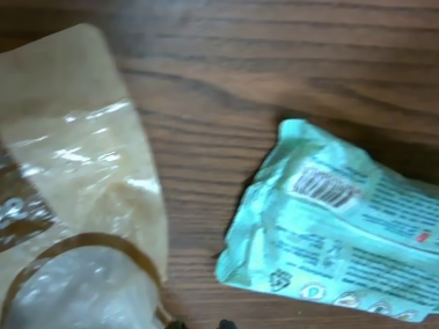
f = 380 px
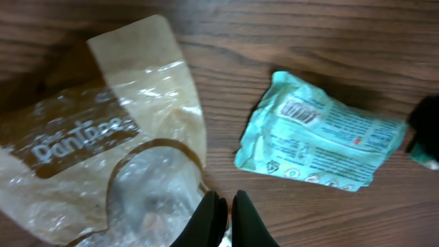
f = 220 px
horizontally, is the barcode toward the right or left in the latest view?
Right.
